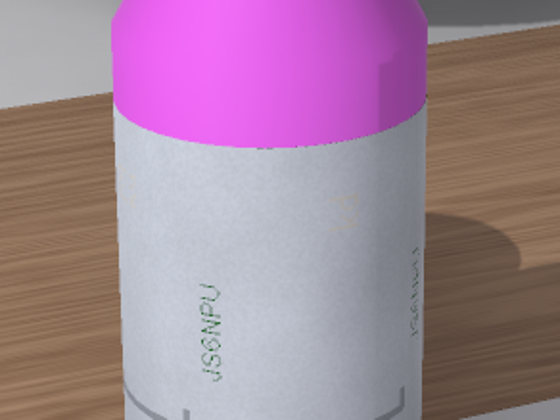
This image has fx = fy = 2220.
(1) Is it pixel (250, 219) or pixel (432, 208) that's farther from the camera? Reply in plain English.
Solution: As for pixel (250, 219) and pixel (432, 208), the farther away is pixel (432, 208).
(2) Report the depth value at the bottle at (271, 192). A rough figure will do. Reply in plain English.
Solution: The bottle at (271, 192) lies at roughly 38 cm from the camera.
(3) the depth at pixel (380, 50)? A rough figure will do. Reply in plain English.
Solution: The z-distance from the camera to pixel (380, 50) is 38 cm.
